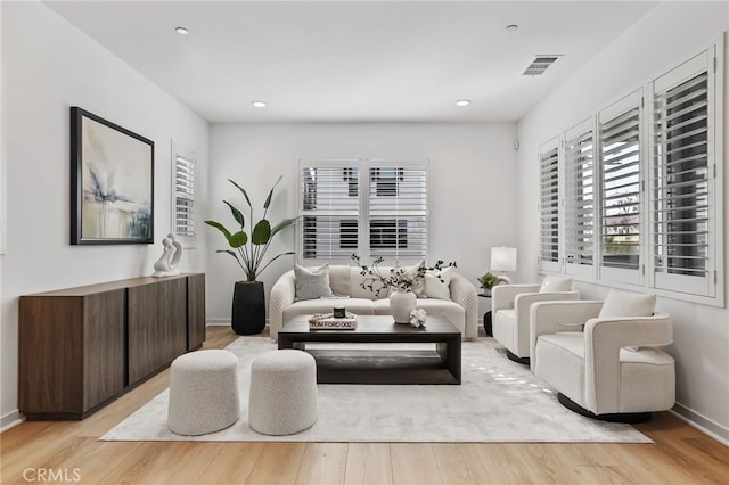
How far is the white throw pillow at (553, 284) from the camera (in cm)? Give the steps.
Edges: (540, 285), (572, 284)
True span ≈ 29.7 cm
Apparent span = √((572 − 540)² + (285 − 284)²) = 32 px
Focal length ≈ 450 px
Distance = focal length × true span ÷ apparent span = 450 × 29.7 ÷ 32 = 417.7 cm
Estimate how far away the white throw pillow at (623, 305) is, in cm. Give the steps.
Edges: (602, 304), (655, 304)
True span ≈ 35.3 cm
Apparent span = 655 − 602 = 53 px
Distance = focal length × true span ÷ apparent span = 450 × 35.3 ÷ 53 = 299.7 cm
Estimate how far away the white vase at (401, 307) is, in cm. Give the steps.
Edges: (403, 289), (403, 324)
True span ≈ 29.4 cm
Apparent span = 324 − 289 = 35 px
Distance = focal length × true span ÷ apparent span = 450 × 29.4 ÷ 35 = 378.0 cm
